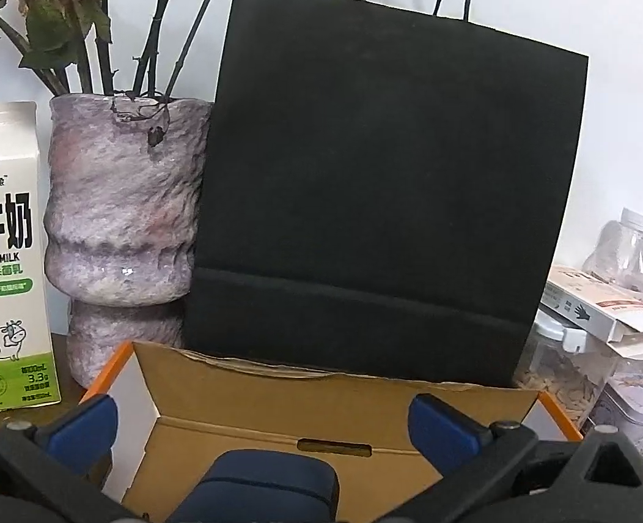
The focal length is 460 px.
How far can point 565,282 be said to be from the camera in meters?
0.357

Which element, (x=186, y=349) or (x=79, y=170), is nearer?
(x=79, y=170)

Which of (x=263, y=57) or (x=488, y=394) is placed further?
(x=488, y=394)

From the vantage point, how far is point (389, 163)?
0.290 m

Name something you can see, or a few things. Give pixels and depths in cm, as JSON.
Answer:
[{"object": "black paper bag", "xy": [381, 196], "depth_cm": 29.6}, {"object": "dark navy zip case", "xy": [271, 482], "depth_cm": 20.0}]

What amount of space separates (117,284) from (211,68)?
20.9 centimetres

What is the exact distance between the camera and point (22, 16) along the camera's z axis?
259 millimetres

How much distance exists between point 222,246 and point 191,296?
0.139 ft

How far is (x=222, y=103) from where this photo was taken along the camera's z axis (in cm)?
27.7

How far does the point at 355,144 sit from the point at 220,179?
3.54 inches

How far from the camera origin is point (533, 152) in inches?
10.94

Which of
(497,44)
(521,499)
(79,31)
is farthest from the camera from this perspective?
(497,44)

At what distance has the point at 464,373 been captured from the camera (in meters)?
0.324

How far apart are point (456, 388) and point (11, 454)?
0.995 ft

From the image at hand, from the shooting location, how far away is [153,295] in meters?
0.301

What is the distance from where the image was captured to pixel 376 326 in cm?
31.6

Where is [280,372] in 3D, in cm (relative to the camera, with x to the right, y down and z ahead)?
(-2.8, 7.6, 30.9)

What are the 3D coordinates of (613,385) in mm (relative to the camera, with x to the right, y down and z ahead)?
(295, 116, 374)
